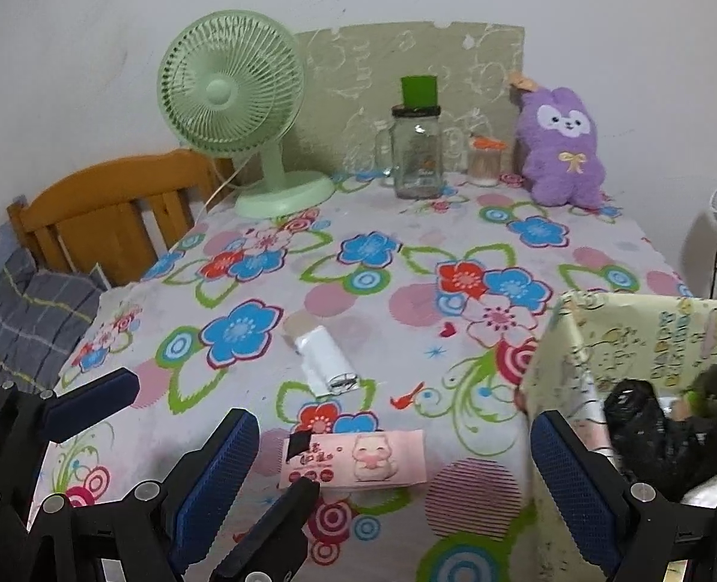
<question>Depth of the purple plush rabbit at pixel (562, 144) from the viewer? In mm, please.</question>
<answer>462mm</answer>
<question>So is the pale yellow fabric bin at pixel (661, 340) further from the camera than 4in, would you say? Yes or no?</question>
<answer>yes</answer>
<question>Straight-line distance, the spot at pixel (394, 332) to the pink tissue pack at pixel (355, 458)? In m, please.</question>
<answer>0.129m</answer>
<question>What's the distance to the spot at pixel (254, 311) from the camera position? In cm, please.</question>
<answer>36.5cm</answer>
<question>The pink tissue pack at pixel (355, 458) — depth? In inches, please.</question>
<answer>8.3in</answer>
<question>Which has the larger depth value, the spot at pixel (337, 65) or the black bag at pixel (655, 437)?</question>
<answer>the spot at pixel (337, 65)</answer>
